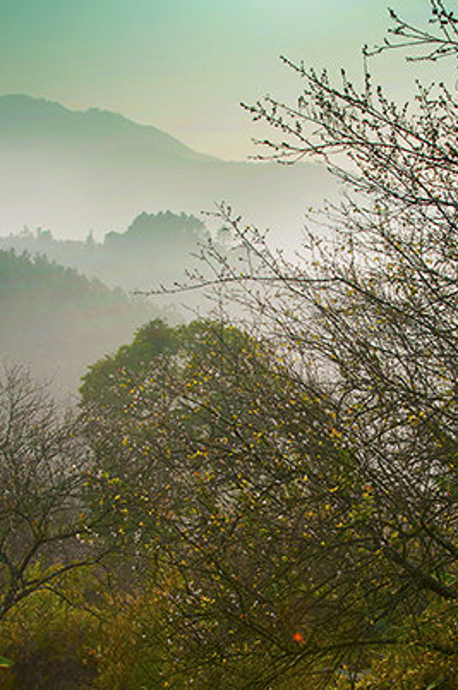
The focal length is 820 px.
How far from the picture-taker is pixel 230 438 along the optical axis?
547 cm

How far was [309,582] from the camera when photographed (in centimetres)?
536

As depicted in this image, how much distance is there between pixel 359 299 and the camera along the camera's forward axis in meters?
5.12

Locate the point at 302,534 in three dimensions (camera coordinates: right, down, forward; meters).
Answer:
(0.47, 1.20, 5.08)

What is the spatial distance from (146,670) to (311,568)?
10131 mm

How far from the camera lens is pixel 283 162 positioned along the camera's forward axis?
4.28 meters

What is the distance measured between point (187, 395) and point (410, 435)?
1880mm

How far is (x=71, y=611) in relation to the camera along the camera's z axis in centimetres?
1707

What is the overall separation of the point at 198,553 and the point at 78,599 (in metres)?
11.1

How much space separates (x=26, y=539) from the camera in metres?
18.5

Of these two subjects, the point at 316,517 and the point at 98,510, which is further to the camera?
the point at 98,510

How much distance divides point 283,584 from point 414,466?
130 centimetres

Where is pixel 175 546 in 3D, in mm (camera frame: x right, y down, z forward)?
(-448, 1702, 6849)

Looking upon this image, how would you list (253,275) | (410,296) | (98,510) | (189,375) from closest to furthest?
1. (410,296)
2. (253,275)
3. (189,375)
4. (98,510)

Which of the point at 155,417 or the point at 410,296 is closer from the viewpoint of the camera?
the point at 410,296

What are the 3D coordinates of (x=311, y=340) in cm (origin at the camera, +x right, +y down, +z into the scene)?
(51, -2, 507)

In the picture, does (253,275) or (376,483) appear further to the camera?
(253,275)

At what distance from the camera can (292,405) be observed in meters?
5.19

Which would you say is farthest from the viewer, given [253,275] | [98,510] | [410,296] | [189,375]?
[98,510]

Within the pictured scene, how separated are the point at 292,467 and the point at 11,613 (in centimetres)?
1289

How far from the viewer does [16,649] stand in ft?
52.5

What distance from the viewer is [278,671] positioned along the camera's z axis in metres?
5.00

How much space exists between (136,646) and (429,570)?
10353 millimetres
